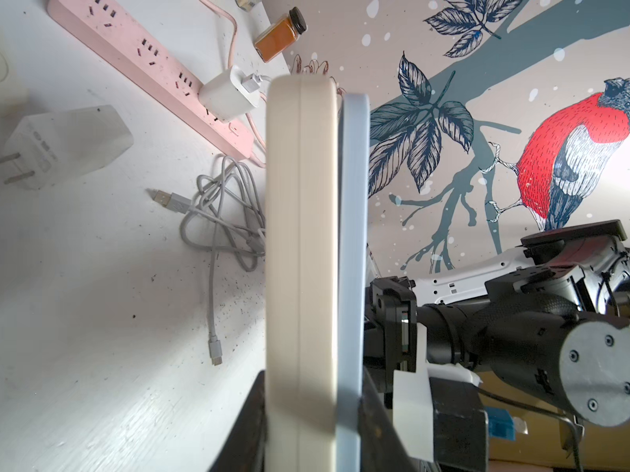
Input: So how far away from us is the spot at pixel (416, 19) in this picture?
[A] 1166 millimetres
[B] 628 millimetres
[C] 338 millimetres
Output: [B]
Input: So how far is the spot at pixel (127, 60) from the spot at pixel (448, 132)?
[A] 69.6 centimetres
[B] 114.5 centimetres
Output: [A]
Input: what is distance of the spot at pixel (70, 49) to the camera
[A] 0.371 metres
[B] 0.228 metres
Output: [B]
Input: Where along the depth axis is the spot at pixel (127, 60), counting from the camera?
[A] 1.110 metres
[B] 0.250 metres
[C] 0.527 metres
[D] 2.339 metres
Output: [B]
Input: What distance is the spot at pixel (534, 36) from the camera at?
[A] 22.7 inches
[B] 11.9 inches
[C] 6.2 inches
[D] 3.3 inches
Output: [A]
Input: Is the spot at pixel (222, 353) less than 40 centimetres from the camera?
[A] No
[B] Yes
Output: [B]
